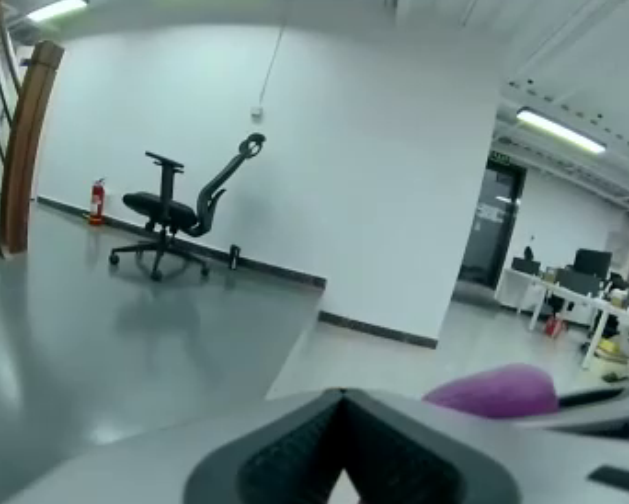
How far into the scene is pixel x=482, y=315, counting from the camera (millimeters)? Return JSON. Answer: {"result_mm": 3514}
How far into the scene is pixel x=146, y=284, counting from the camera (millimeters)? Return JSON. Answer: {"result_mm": 1501}
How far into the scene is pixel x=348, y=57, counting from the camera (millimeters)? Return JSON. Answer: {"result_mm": 2002}
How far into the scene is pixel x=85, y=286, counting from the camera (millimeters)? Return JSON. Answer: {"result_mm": 1252}
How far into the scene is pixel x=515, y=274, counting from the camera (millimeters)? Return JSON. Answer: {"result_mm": 4204}
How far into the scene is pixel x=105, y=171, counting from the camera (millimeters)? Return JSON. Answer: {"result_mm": 2485}
